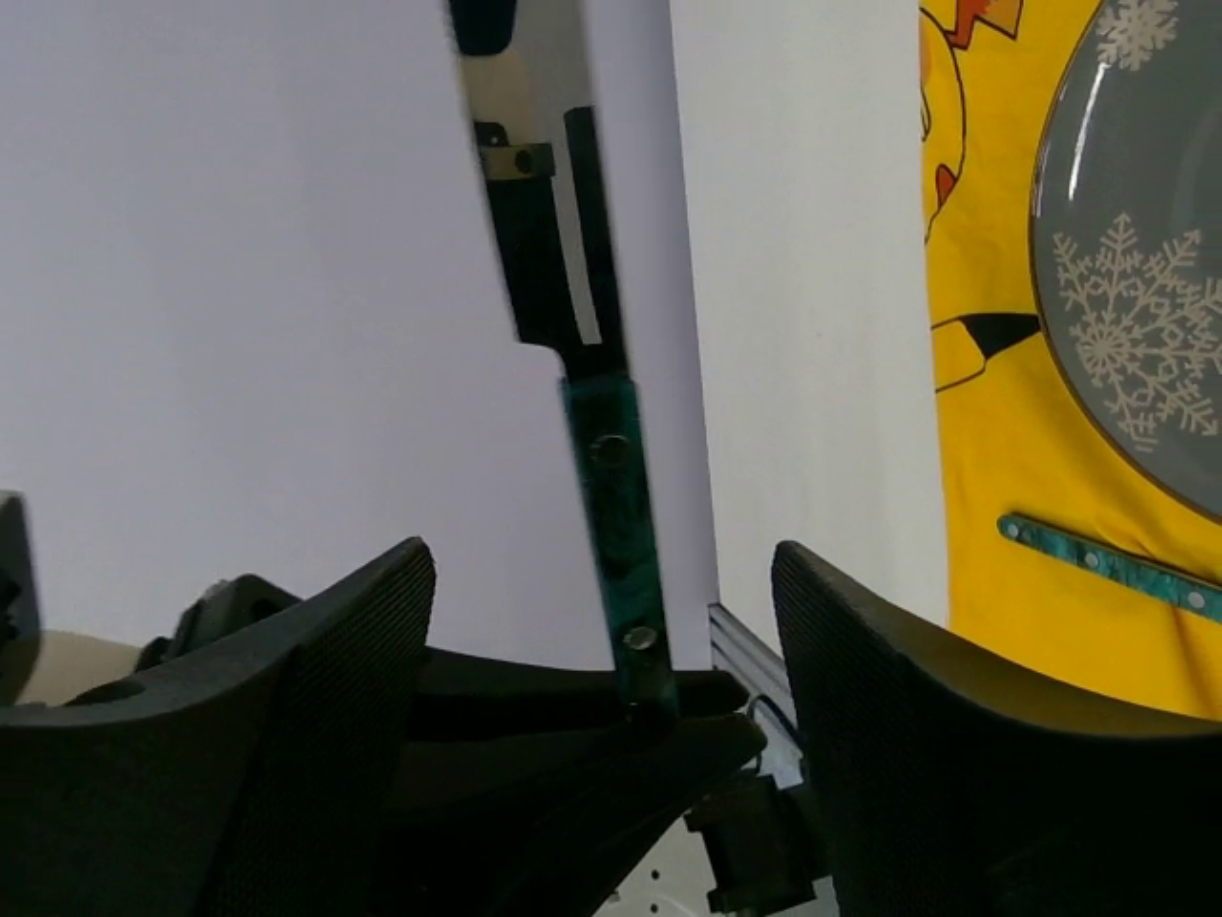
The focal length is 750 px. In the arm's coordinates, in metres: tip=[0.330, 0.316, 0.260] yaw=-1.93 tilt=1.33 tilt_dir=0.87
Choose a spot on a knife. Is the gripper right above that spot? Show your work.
Knife: pixel (646, 692)
Going straight down, the gripper lands: right of the picture
Error right in the picture ≈ 0.011 m (measured in the arm's xy plane; from this camera angle, the point appears left of the landing spot)
Error up in the picture ≈ -0.031 m
Picture right, in the arm's axes = (cos(yaw), sin(yaw)) = (cos(-1.93), sin(-1.93)) = (-0.352, -0.936)
Picture up, in the arm's axes = (-sin(yaw), cos(yaw)) = (0.936, -0.352)
Move = error right × picture right + error up × picture up = 0.011 × (-0.352, -0.936) + (-0.031) × (0.936, -0.352) = (-0.033, 0.001) m
New position = tip + move = (0.330, 0.316) + (-0.033, 0.001) = (0.297, 0.317) m
Length of the move = √((-0.033)² + 0.001²) = 0.033 m
Lined up (within 0.02 m)? 0.033 ≥ 0.02, so no
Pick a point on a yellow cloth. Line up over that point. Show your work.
Yellow cloth: pixel (1024, 453)
Going straight down, the gripper lands: right of the picture
Error right in the picture ≈ -0.126 m
Error up in the picture ≈ -0.084 m
Picture right, in the arm's axes = (cos(yaw), sin(yaw)) = (cos(-1.93), sin(-1.93)) = (-0.352, -0.936)
Picture up, in the arm's axes = (-sin(yaw), cos(yaw)) = (0.936, -0.352)
Move = error right × picture right + error up × picture up = -0.126 × (-0.352, -0.936) + (-0.084) × (0.936, -0.352) = (-0.034, 0.148) m
New position = tip + move = (0.330, 0.316) + (-0.034, 0.148) = (0.296, 0.464) m
Length of the move = √((-0.034)² + 0.148²) = 0.152 m
Already lined up (within 0.02 m)? 0.152 ≥ 0.02, so no
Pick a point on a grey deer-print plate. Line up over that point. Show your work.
Grey deer-print plate: pixel (1127, 218)
Going straight down, the gripper lands: right of the picture
Error right in the picture ≈ -0.108 m
Error up in the picture ≈ 0.029 m
Picture right, in the arm's axes = (cos(yaw), sin(yaw)) = (cos(-1.93), sin(-1.93)) = (-0.352, -0.936)
Picture up, in the arm's axes = (-sin(yaw), cos(yaw)) = (0.936, -0.352)
Move = error right × picture right + error up × picture up = -0.108 × (-0.352, -0.936) + 0.029 × (0.936, -0.352) = (0.065, 0.091) m
New position = tip + move = (0.330, 0.316) + (0.065, 0.091) = (0.395, 0.407) m
Length of the move = √(0.065² + 0.091²) = 0.112 m
Already lined up (within 0.02 m)? 0.112 ≥ 0.02, so no
